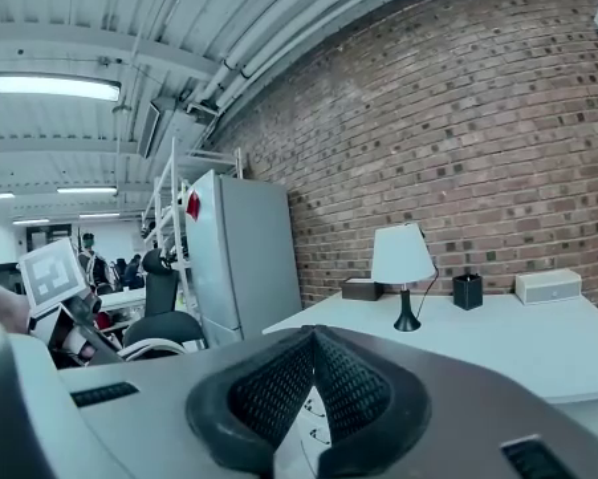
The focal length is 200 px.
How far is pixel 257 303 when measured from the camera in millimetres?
1123

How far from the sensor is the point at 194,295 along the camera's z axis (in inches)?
55.17

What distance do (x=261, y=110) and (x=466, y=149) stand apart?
1621 millimetres

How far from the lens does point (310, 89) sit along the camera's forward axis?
1.210 m

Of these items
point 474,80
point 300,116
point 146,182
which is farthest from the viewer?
point 146,182

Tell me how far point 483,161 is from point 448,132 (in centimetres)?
20.9

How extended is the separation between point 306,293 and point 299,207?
62.7 centimetres

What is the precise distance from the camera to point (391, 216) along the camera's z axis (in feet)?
3.158

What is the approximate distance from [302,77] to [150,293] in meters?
2.013

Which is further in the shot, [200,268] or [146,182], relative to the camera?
[146,182]

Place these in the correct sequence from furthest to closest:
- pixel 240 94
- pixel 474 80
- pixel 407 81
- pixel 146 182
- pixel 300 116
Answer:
pixel 146 182 > pixel 240 94 > pixel 300 116 > pixel 407 81 > pixel 474 80

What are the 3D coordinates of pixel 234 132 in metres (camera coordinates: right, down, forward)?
(-0.714, -1.143, 1.944)

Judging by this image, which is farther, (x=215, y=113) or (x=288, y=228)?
(x=215, y=113)

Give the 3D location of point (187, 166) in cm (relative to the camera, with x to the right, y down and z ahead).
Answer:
(-94.1, -59.8, 151.2)

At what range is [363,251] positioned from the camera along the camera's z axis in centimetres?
109.6

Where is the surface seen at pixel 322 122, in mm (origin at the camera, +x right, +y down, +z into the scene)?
(148, -766, 1181)

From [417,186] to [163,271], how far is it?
1.665m

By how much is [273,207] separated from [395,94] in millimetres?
978

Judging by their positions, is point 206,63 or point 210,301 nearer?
point 210,301

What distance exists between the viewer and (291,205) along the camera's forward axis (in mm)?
1454

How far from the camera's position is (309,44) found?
3.701 feet

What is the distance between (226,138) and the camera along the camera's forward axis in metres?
2.077

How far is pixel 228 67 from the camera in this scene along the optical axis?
1215mm
